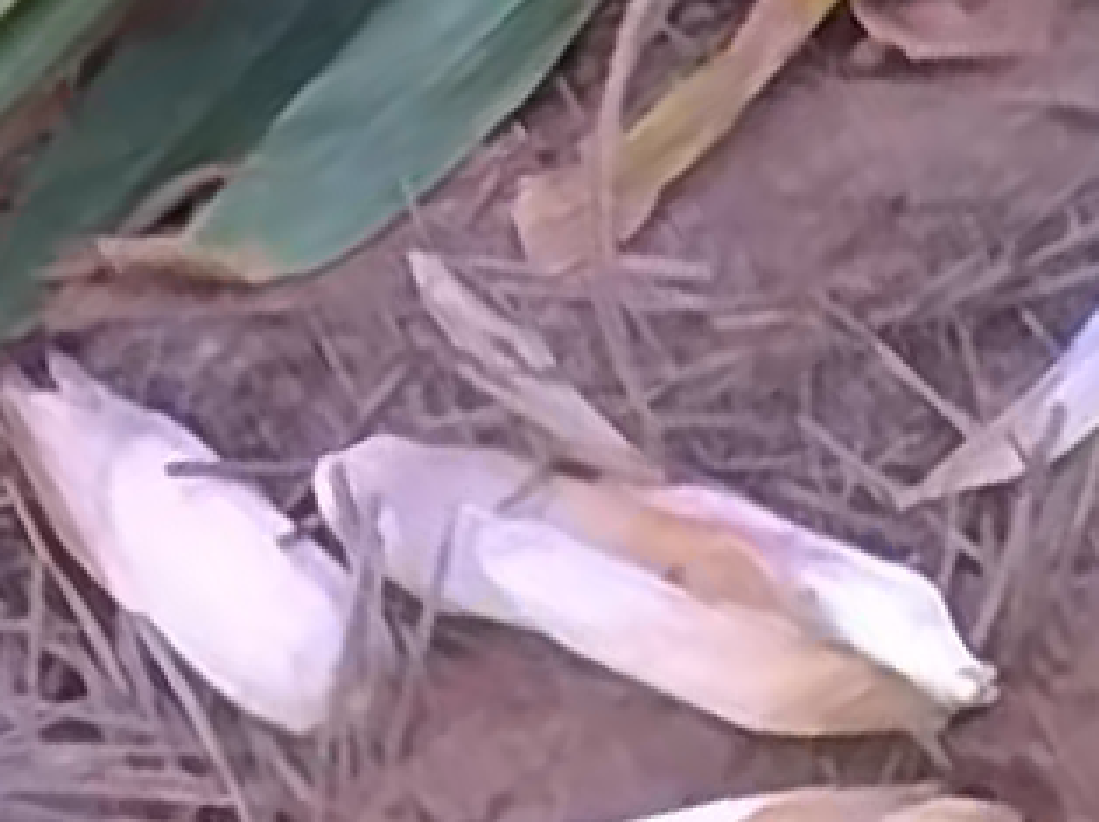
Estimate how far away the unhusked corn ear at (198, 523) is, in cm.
94.2
